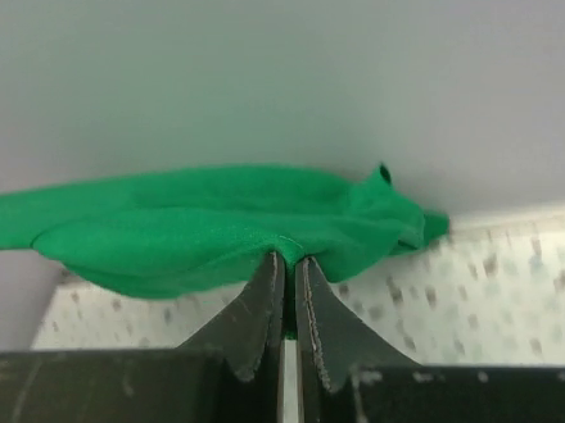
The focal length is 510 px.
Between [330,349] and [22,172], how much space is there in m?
0.728

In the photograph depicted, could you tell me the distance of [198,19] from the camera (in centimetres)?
44.7

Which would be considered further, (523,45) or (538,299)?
(538,299)

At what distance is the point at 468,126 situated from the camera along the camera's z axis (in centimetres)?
49.4

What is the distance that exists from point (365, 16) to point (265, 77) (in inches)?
4.62

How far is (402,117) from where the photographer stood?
0.499 meters

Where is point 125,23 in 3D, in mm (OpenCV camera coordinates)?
(-145, -173, 464)

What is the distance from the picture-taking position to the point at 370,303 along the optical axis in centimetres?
60.6

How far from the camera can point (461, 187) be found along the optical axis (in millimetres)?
568

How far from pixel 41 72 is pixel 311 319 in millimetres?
538

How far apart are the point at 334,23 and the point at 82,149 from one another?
37.0cm

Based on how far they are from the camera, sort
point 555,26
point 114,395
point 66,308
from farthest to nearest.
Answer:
point 66,308 > point 555,26 > point 114,395

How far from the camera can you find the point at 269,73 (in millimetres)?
484

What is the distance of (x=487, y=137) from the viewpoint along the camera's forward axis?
500mm

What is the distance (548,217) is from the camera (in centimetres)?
55.5

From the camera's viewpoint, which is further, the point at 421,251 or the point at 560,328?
the point at 421,251

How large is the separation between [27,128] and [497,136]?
1.776 feet

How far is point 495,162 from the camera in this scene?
0.526 metres

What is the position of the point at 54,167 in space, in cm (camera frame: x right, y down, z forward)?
(-30.4, -5.9, 67.7)

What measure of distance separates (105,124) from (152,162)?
0.235 feet

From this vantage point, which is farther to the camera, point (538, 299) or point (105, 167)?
point (105, 167)

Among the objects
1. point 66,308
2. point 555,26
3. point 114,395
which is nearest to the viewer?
point 114,395

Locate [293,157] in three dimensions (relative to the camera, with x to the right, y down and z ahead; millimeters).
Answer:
(13, -62, 576)
